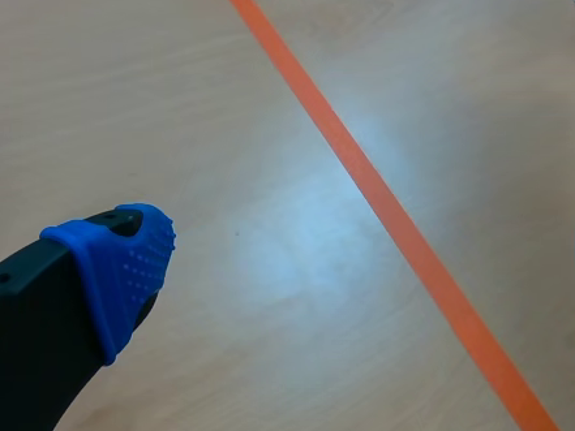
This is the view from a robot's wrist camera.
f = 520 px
- i need the depth for the surface at (167, 182)
Measure in mm.
- about 365 mm
- How much distance separates the camera from the surface at (131, 305)? Measure in mm.
- about 103 mm
- Any idea how far the surface at (553, 147) is from the surface at (167, 182)? Measure in mm.
- about 297 mm
